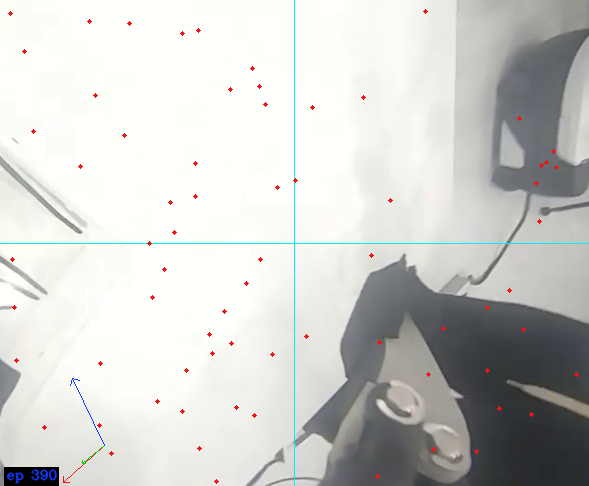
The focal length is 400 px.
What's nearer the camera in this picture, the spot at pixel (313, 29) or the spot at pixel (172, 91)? The spot at pixel (172, 91).
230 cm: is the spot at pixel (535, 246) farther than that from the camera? Yep.
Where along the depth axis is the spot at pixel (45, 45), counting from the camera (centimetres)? 16.5 cm.
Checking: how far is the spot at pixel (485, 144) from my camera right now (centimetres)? 242.7 cm.
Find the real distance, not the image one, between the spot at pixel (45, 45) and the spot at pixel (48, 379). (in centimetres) 17.2 cm.
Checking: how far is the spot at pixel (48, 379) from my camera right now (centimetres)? 19.4 cm.
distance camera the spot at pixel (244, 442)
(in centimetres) 34.1 cm.
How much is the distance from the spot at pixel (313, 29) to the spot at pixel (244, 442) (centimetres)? 32.3 cm.
